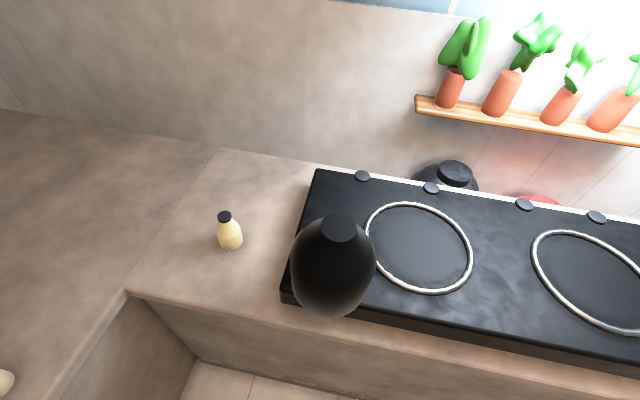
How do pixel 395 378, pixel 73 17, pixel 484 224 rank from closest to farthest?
pixel 484 224, pixel 395 378, pixel 73 17

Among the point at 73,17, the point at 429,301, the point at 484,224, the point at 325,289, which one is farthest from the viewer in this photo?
the point at 73,17

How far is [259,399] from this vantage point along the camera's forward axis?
4.388 ft

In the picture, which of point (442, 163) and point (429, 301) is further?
point (442, 163)

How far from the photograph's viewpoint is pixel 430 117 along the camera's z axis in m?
1.35

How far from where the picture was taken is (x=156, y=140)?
1.21m

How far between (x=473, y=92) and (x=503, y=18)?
273 mm

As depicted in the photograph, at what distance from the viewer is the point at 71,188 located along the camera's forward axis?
999 millimetres

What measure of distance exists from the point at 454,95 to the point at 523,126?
1.020 feet

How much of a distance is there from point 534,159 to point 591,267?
769 mm

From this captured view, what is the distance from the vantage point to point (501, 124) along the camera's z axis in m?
1.17

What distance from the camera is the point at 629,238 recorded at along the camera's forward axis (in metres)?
0.89

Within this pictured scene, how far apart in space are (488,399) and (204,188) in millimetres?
1237

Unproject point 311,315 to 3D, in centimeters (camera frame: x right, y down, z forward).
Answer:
(-2.3, 30.6, 75.6)

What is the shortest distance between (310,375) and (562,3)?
1695mm

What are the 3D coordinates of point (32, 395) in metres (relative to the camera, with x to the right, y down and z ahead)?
(-0.609, 0.414, 0.604)

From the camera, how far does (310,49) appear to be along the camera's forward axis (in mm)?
1227

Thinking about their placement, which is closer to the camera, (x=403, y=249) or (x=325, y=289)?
(x=325, y=289)

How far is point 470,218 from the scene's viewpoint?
2.973 feet

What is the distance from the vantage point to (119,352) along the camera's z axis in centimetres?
84.7

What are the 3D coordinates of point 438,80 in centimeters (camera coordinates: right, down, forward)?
(50.7, -51.2, 122.0)

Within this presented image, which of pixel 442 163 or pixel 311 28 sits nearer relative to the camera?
pixel 311 28

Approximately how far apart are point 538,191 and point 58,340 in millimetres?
2023
